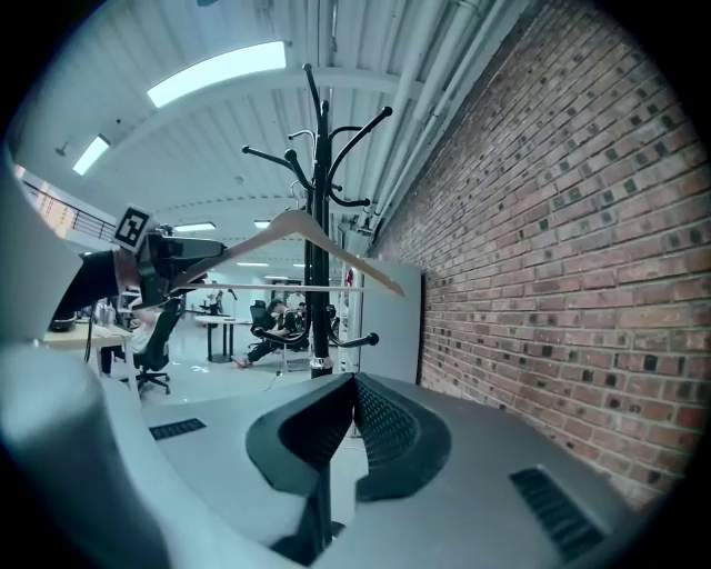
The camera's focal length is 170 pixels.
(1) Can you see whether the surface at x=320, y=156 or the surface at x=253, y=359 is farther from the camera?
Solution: The surface at x=253, y=359.
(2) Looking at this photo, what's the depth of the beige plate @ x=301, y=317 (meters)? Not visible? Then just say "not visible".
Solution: not visible
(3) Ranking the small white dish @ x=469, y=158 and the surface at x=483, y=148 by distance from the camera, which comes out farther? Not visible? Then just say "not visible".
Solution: not visible
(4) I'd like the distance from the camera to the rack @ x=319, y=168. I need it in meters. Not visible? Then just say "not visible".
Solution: 0.36 m.
